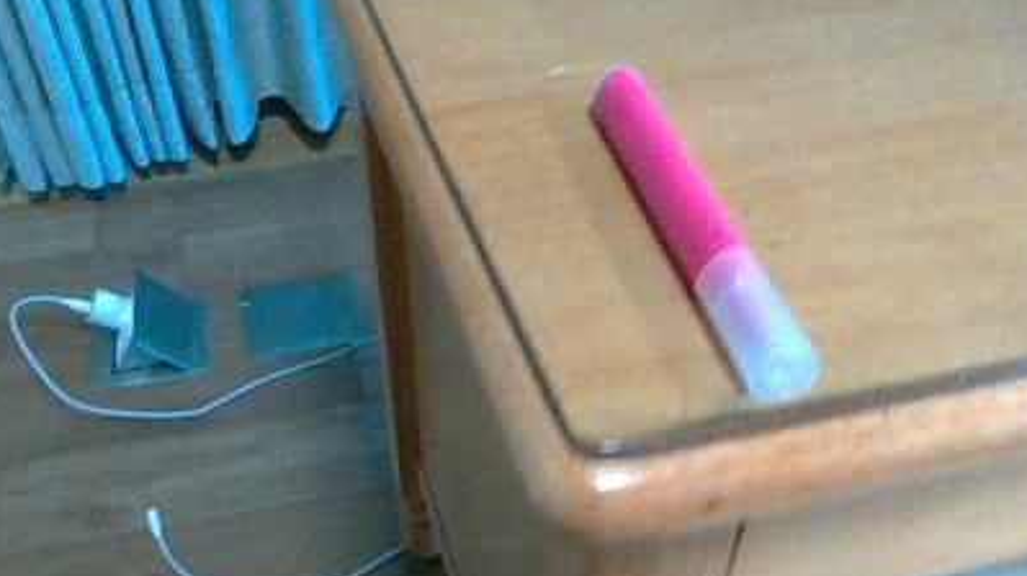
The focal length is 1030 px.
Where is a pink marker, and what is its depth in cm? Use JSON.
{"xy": [763, 338], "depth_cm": 22.3}
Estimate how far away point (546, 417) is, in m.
0.227
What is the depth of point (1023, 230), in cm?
26.8
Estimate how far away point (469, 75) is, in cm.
33.9
